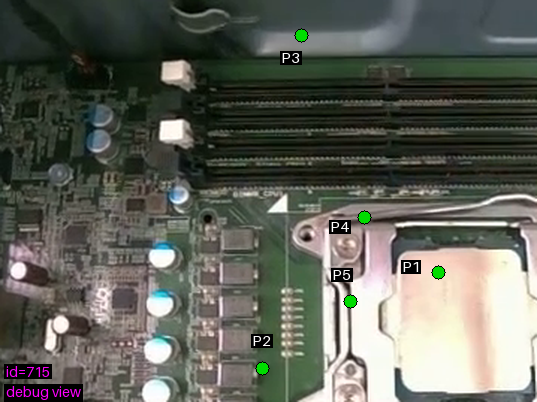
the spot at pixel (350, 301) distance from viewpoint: 0.180 metres
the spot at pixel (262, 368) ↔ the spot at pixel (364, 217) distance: 0.057 metres
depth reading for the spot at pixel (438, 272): 0.177 metres
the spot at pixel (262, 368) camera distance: 0.181 metres
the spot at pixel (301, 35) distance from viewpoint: 0.204 metres
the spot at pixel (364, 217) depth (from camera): 0.187 metres
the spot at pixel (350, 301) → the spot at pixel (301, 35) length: 0.091 metres
